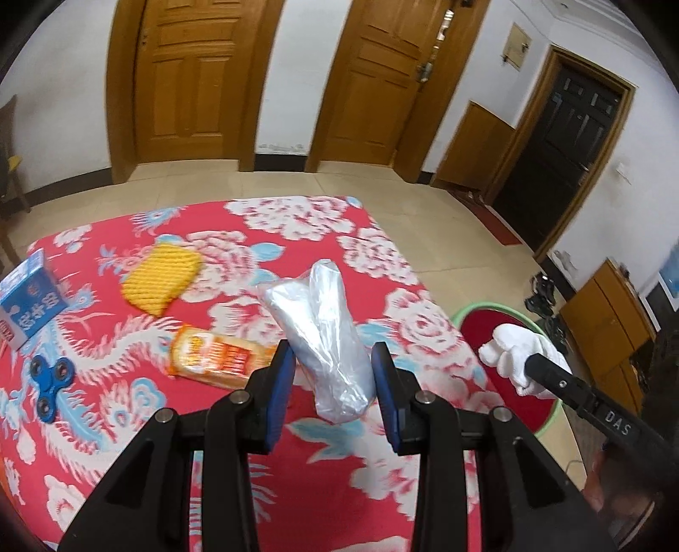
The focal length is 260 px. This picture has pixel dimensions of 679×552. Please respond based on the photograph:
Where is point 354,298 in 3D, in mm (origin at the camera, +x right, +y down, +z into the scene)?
(20, 19, 283)

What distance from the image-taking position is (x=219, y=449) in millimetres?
52

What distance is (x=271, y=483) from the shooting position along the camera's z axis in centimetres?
14.2

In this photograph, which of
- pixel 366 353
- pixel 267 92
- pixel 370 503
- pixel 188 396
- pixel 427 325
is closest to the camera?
pixel 366 353

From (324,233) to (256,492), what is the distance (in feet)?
1.008

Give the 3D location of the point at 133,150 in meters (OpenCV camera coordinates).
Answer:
(-1.405, -0.907, 1.222)

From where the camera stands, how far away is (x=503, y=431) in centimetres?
5.5

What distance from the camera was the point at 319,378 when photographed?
0.104 meters

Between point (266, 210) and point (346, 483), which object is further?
point (266, 210)

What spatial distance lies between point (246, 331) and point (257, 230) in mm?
148

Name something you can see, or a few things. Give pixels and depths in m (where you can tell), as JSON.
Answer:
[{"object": "red floral cloth", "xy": [297, 488], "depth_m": 0.144}, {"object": "clear plastic bag", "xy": [322, 335]}]

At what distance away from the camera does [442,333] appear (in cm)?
27.6

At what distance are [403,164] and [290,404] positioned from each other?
2255mm

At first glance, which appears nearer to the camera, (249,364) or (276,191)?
(249,364)

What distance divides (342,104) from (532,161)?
190.4 centimetres

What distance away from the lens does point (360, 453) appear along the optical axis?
0.567 ft

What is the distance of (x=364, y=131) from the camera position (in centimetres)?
184.1

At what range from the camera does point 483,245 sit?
66.38 inches
